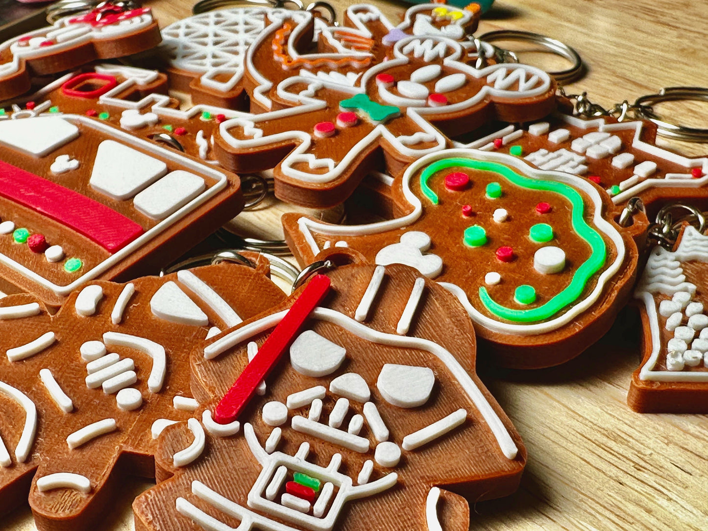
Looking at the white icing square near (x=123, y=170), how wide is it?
Somewhere near 1.4 centimeters.
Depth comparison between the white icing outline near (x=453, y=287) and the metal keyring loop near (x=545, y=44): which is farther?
The metal keyring loop is more distant.
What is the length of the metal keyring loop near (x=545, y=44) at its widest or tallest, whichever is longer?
It measures roughly 2.6 centimeters.
